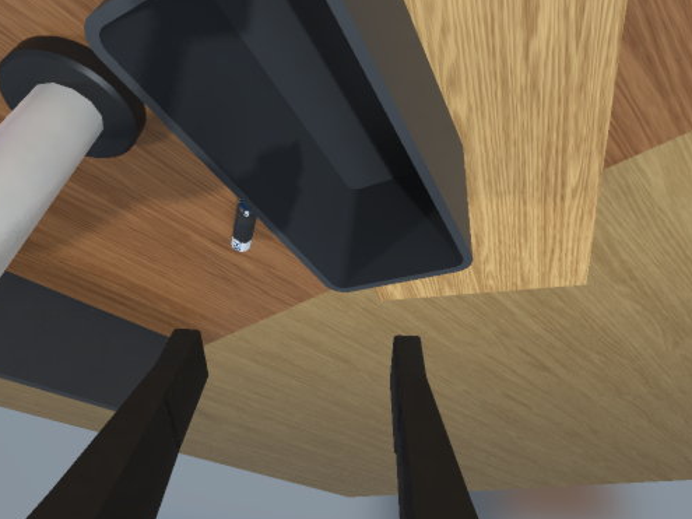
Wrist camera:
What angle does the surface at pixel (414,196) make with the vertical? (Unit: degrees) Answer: 0°
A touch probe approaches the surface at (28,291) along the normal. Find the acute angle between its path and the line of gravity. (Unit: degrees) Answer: 90°
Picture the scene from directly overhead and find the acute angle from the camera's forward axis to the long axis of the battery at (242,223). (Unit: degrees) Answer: 12°
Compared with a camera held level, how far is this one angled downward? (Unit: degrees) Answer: 35°
